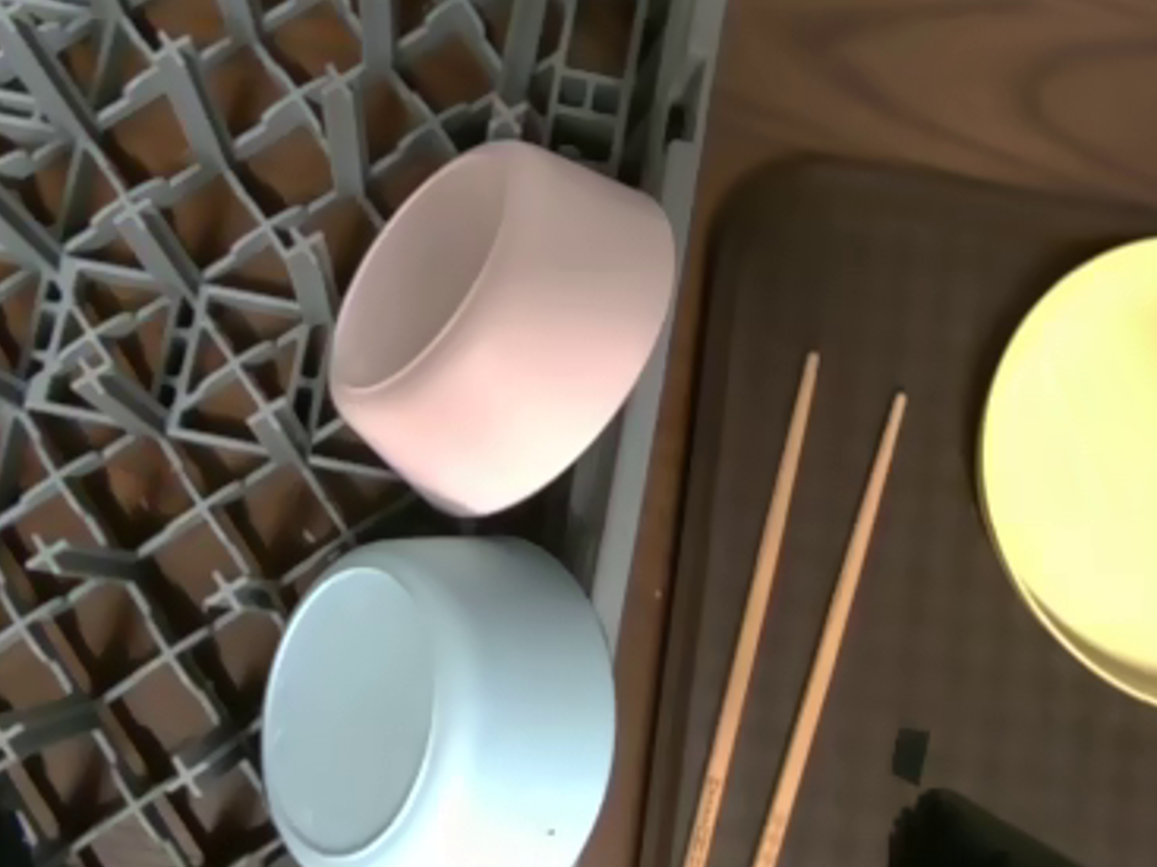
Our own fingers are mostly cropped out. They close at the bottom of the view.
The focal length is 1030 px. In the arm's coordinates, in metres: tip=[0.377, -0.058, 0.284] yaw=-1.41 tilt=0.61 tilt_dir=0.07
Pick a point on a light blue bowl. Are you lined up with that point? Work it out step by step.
Light blue bowl: at (436, 729)
Where the gripper would land if it went straight down: (397, 715)
Error right in the picture ~ 0.010 m
Error up in the picture ~ -0.003 m
Picture right, in the arm's axes = (cos(yaw), sin(yaw)) = (cos(-1.41), sin(-1.41)) = (0.160, -0.987)
Picture up, in the arm's axes = (-sin(yaw), cos(yaw)) = (0.987, 0.160)
Move = error right * picture right + error up * picture up = 0.010 * (0.160, -0.987) + (-0.003) * (0.987, 0.160) = (-0.001, -0.010) m
Goal = tip + move = (0.377, -0.058) + (-0.001, -0.010) = (0.376, -0.068) m
Distance to move = sqrt((-0.001)**2 + (-0.010)**2) = 0.010 m
Lined up (within 0.02 m)? 0.010 < 0.02, so yes
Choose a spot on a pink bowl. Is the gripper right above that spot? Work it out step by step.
Pink bowl: at (502, 329)
Where the gripper would land if it went straight down: (397, 715)
Error right in the picture ~ 0.026 m
Error up in the picture ~ 0.101 m
Picture right, in the arm's axes = (cos(yaw), sin(yaw)) = (cos(-1.41), sin(-1.41)) = (0.160, -0.987)
Picture up, in the arm's axes = (-sin(yaw), cos(yaw)) = (0.987, 0.160)
Move = error right * picture right + error up * picture up = 0.026 * (0.160, -0.987) + 0.101 * (0.987, 0.160) = (0.104, -0.010) m
Goal = tip + move = (0.377, -0.058) + (0.104, -0.010) = (0.481, -0.068) m
Distance to move = sqrt(0.104**2 + (-0.010)**2) = 0.104 m
Lined up (within 0.02 m)? 0.104 >= 0.02, so no
